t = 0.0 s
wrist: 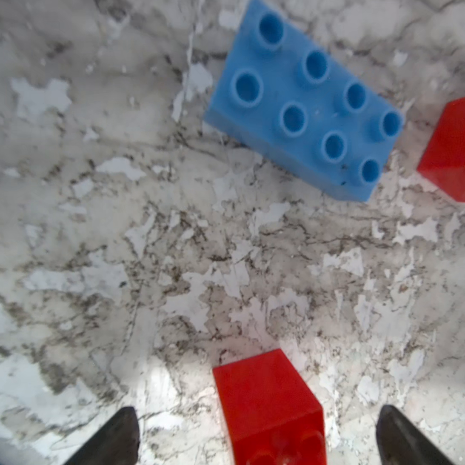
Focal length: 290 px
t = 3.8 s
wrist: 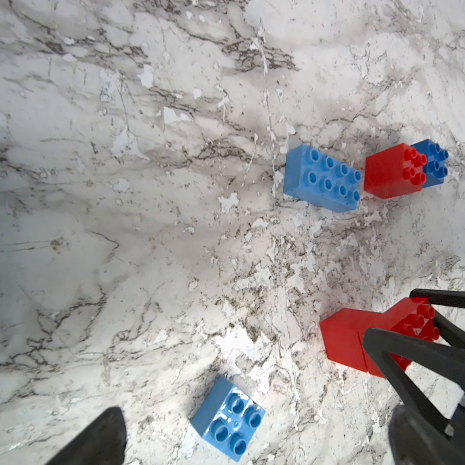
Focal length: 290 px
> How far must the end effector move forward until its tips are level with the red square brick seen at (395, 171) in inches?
I'd say 7.6 in.
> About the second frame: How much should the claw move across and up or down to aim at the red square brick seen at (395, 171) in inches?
About 5.0 in to the right and 1.4 in up.
